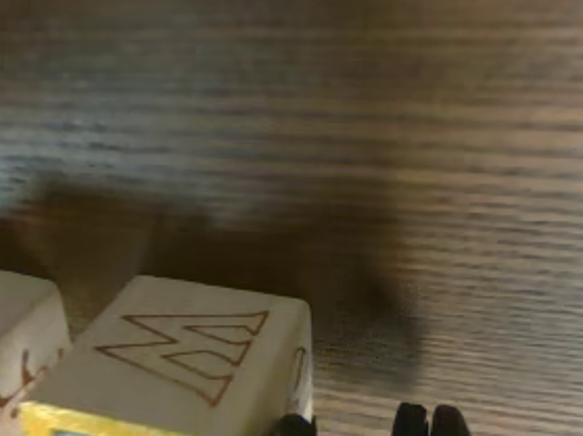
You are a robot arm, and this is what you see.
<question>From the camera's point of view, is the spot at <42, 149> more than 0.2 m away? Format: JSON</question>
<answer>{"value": false}</answer>
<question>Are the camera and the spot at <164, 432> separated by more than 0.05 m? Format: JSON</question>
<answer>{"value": true}</answer>
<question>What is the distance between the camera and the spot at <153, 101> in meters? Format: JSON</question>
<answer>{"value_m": 0.098}</answer>
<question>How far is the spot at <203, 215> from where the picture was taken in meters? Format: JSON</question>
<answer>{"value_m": 0.104}</answer>
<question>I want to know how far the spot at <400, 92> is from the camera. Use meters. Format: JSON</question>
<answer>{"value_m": 0.086}</answer>
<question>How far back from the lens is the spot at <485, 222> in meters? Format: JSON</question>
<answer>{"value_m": 0.091}</answer>
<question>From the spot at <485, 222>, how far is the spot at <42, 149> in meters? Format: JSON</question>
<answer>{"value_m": 0.068}</answer>
